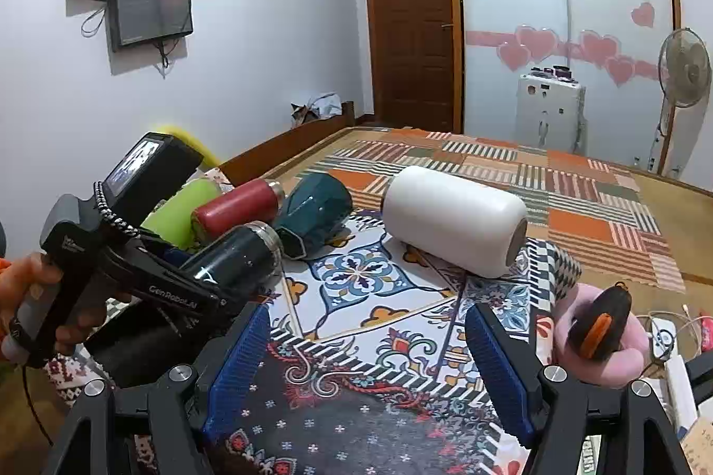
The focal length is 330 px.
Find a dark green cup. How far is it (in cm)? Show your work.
Location: (312, 214)
Opposite edges: (286, 196), (333, 235)
Apparent size = sqrt((333 - 286)**2 + (235 - 196)**2) = 61 px
Actual size ~ 6.7 cm
Depth = focal length * actual size / apparent size = 330 * 6.7 / 61 = 36.2 cm
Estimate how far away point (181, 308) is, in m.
0.171
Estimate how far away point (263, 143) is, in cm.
104.6
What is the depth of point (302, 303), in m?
0.288
